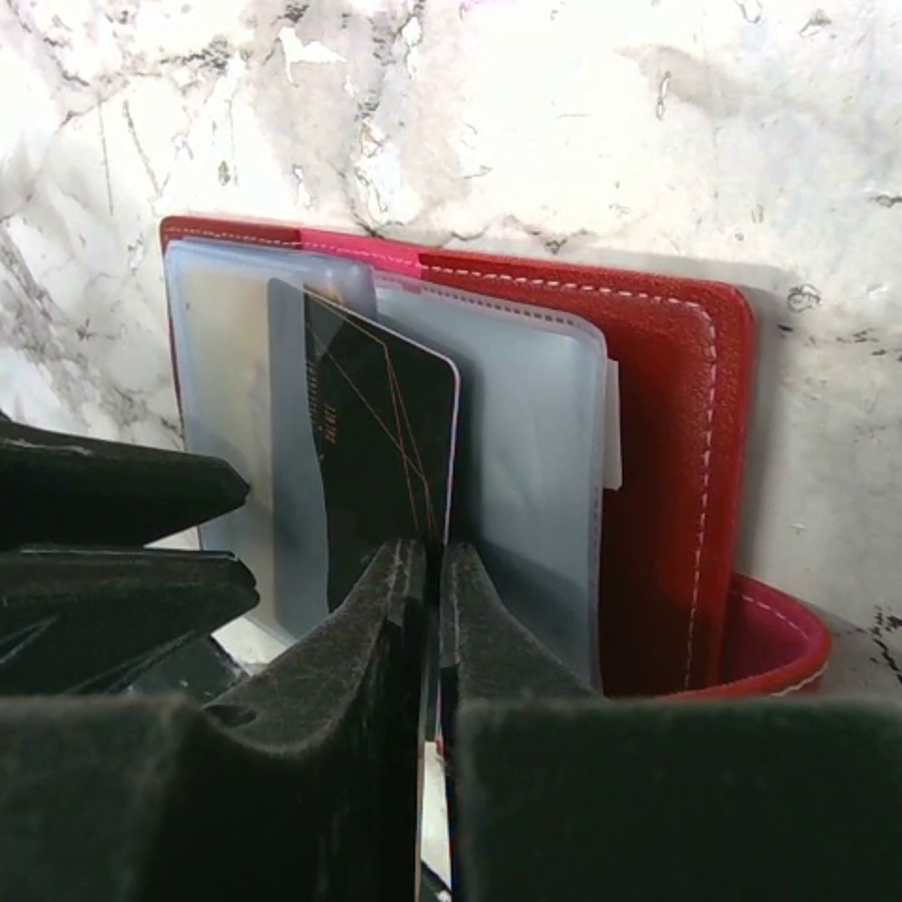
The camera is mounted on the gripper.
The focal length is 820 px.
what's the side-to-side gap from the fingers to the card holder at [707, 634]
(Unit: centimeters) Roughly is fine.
right by 4 cm
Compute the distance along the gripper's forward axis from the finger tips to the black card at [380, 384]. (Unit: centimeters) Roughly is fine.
~2 cm
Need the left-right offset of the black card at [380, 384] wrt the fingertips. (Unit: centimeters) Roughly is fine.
left by 1 cm
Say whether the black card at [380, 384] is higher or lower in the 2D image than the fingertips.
higher
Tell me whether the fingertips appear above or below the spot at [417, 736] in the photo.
above
